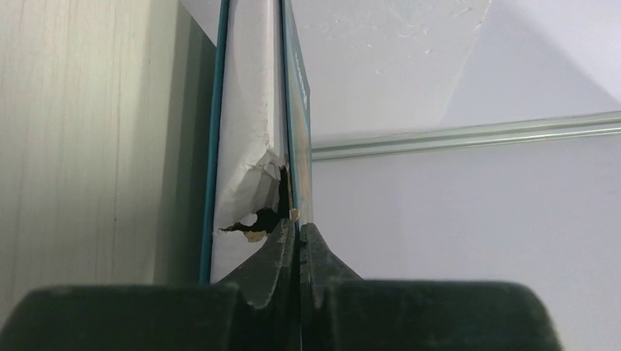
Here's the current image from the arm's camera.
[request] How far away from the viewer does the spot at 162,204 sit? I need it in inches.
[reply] Approx. 6.2 inches.
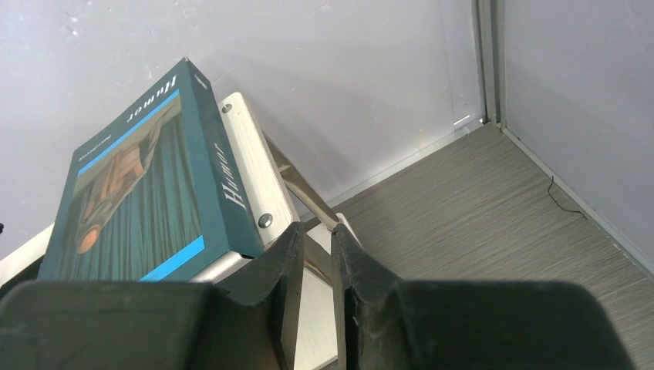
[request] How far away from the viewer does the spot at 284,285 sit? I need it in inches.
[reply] Approx. 3.2 inches.
